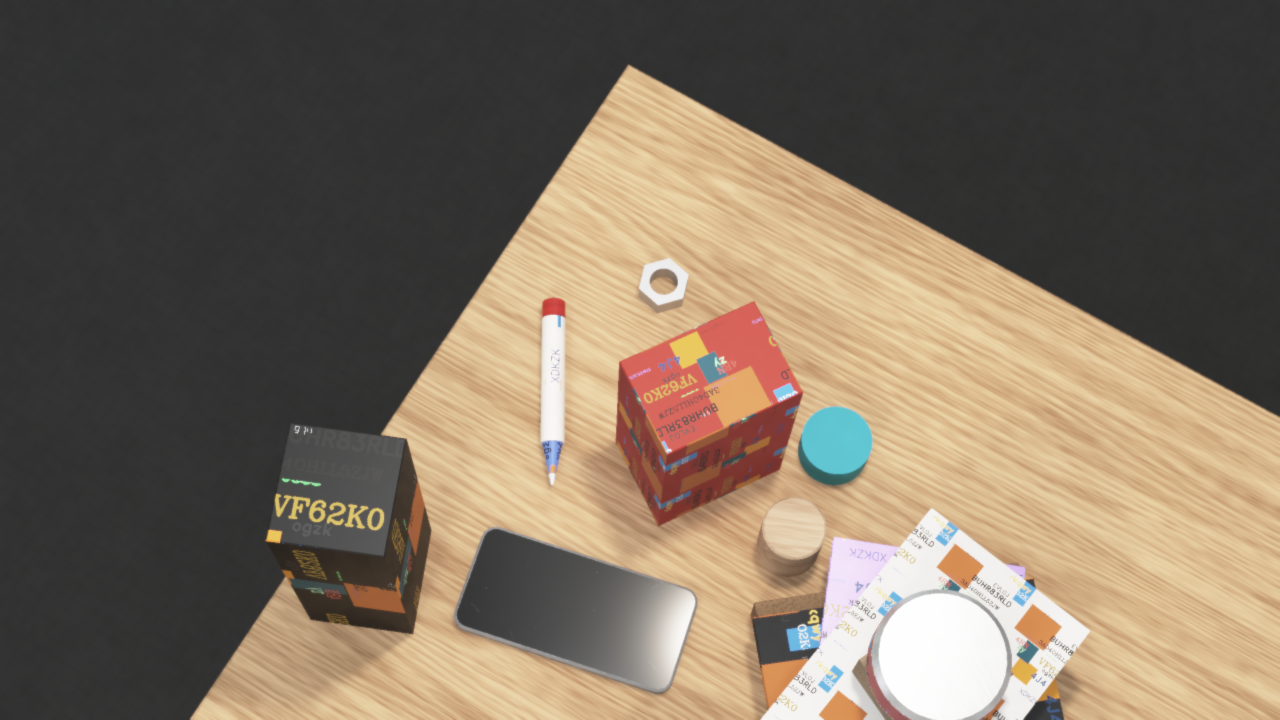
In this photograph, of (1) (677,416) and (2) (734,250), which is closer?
(1) (677,416)

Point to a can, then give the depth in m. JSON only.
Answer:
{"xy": [939, 658], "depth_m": 1.249}

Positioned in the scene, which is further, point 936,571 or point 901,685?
point 936,571

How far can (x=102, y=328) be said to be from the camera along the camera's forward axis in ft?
7.545

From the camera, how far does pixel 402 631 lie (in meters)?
1.401

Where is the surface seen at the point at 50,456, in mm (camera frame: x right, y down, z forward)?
(-639, 105, 2249)

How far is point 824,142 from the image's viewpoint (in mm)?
2398

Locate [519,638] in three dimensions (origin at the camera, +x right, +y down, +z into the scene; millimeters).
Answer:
(-81, 188, 1398)

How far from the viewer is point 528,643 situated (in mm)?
1397

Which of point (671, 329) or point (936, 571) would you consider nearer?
point (936, 571)

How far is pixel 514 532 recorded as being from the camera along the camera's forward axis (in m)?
1.424

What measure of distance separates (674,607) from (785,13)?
3.951 feet

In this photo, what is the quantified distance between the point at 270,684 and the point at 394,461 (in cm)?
25.1

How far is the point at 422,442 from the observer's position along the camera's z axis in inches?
57.15

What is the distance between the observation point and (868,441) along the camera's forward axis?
1.431m

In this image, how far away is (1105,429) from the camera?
4.813ft

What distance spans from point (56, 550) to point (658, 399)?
1136 millimetres

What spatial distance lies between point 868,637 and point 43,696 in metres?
1.146
